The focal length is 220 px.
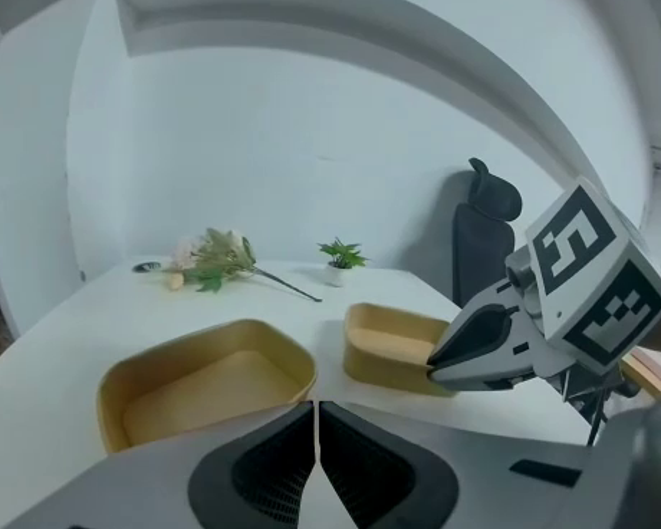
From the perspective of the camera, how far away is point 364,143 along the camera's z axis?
59.2cm

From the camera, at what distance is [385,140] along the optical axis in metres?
0.604

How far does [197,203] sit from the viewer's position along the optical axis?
1.724 feet

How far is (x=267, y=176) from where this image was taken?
1.823 ft

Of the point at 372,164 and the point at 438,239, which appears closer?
the point at 372,164

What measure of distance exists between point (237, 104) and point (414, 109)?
50.1 cm

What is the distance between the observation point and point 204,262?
373mm

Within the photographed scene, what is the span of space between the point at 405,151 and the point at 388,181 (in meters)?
0.110

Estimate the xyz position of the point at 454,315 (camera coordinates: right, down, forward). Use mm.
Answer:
(269, 103, 431)

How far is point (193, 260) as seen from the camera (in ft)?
1.163

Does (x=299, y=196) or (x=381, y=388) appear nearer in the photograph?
(x=381, y=388)

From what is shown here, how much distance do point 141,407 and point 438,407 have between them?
0.294m

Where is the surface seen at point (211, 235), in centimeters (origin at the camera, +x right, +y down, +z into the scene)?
(-23.3, -6.3, 39.8)

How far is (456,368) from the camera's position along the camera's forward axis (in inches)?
6.40

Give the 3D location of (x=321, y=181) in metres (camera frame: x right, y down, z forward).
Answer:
(-0.024, -0.231, 0.598)

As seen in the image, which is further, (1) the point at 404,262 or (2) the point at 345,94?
(1) the point at 404,262

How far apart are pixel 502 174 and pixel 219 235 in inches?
40.45

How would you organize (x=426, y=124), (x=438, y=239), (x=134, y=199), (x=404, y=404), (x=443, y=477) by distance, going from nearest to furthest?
(x=443, y=477) < (x=404, y=404) < (x=134, y=199) < (x=426, y=124) < (x=438, y=239)

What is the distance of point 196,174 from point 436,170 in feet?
2.355

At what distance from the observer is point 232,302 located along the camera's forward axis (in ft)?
1.092

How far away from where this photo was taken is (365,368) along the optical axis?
211 mm

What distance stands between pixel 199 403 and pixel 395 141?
742mm

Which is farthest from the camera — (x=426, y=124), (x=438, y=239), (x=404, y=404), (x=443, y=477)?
(x=438, y=239)
